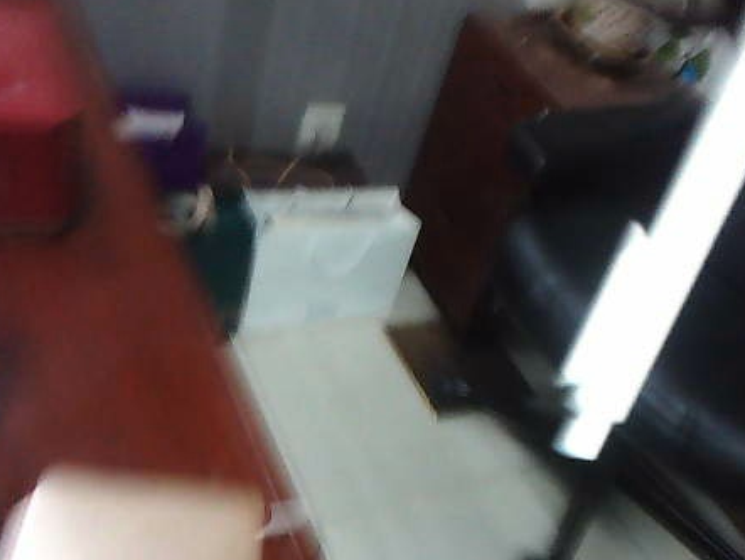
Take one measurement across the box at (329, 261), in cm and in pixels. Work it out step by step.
Actual size: about 27.1 cm
Edges: (328, 190), (331, 318)
Size in the image = sqrt((331 - 328)^2 + (318 - 190)^2) = 128 px
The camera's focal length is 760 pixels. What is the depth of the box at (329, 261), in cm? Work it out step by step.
Depth = focal length * actual size / size in the image = 760 * 27.1 / 128 = 160.9 cm
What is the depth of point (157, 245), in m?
0.568
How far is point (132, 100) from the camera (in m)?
1.306
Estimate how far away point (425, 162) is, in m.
1.674
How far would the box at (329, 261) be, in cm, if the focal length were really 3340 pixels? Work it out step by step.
Depth = focal length * actual size / size in the image = 3340 * 27.1 / 128 = 707.1 cm
